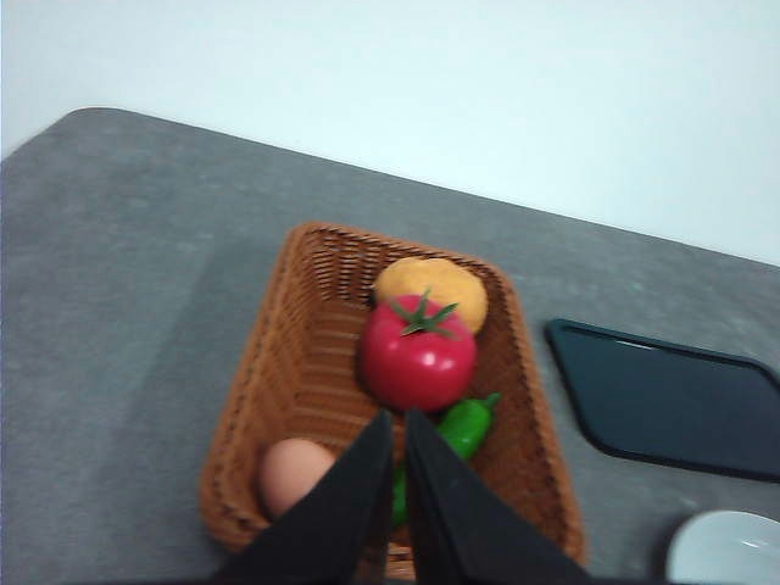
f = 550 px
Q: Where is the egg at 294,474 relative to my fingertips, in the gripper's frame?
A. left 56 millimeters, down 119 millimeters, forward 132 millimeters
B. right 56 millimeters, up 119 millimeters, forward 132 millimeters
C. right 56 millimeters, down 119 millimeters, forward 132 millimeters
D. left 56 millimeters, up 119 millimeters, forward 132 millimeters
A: A. left 56 millimeters, down 119 millimeters, forward 132 millimeters
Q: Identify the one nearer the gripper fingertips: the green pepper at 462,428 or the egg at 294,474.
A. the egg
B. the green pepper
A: A. the egg
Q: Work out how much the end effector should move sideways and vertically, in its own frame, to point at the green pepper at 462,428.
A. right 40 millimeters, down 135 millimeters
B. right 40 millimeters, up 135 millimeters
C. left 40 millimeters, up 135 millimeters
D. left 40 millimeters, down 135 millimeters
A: A. right 40 millimeters, down 135 millimeters
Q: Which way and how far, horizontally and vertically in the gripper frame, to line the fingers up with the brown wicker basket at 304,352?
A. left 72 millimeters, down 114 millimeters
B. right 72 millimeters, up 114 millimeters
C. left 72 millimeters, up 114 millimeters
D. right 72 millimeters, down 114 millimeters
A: A. left 72 millimeters, down 114 millimeters
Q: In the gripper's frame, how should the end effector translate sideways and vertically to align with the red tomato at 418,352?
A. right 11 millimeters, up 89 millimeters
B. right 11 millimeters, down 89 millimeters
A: B. right 11 millimeters, down 89 millimeters
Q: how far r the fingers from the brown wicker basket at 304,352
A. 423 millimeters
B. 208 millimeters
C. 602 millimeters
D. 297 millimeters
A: D. 297 millimeters
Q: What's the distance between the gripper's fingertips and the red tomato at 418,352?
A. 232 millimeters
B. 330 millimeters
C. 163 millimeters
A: A. 232 millimeters
